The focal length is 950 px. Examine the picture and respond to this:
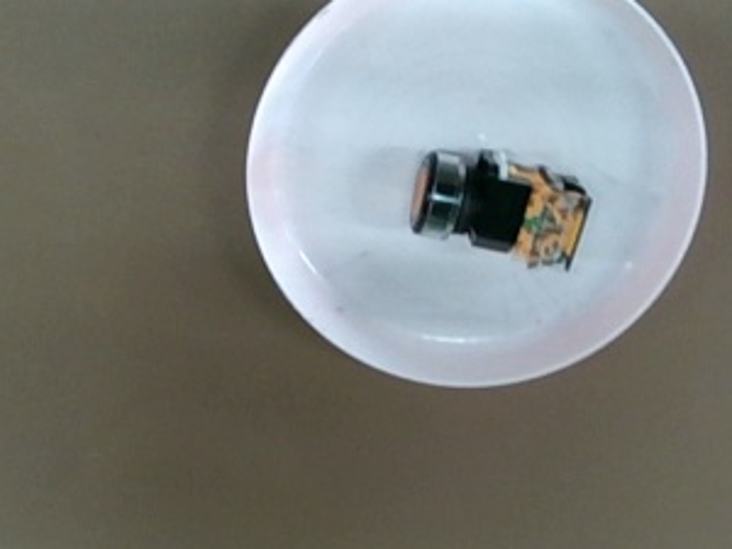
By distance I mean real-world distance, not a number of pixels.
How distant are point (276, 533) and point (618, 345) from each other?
194 mm

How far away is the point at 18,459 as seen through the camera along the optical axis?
0.466 meters

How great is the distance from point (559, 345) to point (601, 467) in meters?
0.079

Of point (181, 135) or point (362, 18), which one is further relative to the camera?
point (181, 135)

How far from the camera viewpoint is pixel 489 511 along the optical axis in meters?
0.469

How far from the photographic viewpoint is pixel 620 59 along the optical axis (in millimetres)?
374

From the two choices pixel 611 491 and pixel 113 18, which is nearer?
pixel 113 18

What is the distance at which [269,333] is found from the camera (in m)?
0.436

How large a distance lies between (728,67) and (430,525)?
255mm

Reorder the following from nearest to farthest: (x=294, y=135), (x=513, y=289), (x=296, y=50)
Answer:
1. (x=296, y=50)
2. (x=294, y=135)
3. (x=513, y=289)

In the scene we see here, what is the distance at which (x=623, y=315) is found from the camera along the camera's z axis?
409 mm

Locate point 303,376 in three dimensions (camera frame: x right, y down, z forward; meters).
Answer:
(-0.030, 0.048, 0.444)

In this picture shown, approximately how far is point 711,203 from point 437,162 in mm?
124

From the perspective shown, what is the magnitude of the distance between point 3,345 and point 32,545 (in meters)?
0.117

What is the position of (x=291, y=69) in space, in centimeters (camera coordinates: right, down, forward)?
(-3.0, -8.1, 37.5)

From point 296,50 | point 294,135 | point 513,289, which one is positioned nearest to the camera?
point 296,50

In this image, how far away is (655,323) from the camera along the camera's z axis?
1.407ft

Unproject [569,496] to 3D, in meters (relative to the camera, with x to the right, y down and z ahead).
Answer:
(0.100, 0.109, 0.465)

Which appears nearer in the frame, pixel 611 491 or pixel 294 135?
pixel 294 135

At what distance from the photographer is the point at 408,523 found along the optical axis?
474mm

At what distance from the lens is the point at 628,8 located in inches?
14.13

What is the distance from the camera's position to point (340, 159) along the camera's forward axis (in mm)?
399

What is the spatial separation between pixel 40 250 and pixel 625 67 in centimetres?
26.3
